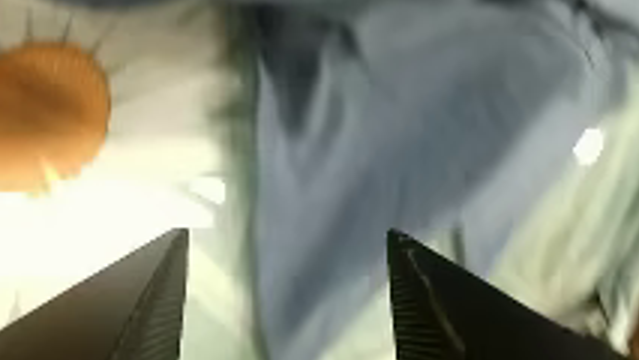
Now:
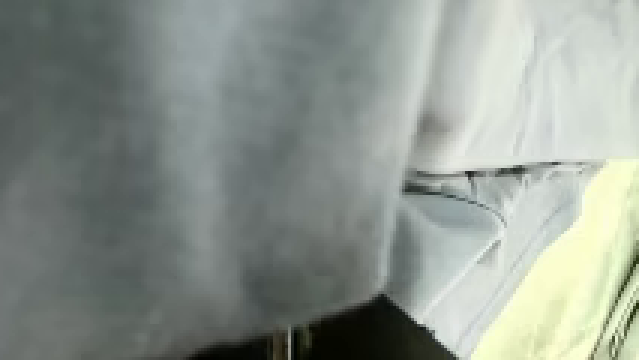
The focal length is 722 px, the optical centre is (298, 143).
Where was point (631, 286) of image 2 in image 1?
out of view
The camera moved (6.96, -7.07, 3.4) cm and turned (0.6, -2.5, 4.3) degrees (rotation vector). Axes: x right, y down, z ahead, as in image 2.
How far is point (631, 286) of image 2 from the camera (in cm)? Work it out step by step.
Match in image 1: out of view, so can't triangulate
Depth by eye ~ 58.2 cm
